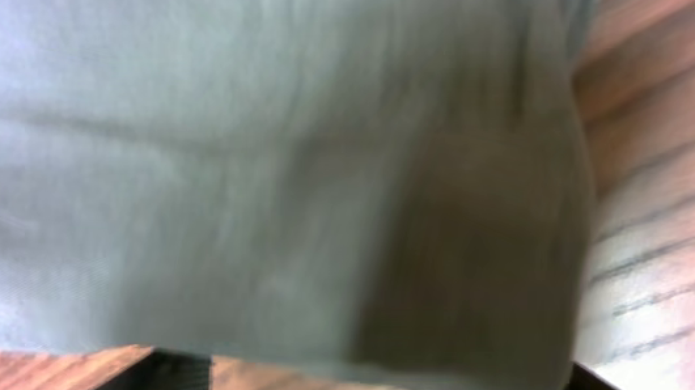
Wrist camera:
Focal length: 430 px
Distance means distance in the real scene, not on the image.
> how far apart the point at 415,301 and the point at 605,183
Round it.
Around 0.05 m.
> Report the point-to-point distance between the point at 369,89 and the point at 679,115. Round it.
Around 0.06 m.
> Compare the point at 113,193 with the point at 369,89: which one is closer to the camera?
The point at 369,89.
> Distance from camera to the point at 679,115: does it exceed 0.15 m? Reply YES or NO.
NO.
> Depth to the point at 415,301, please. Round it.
Around 0.09 m.
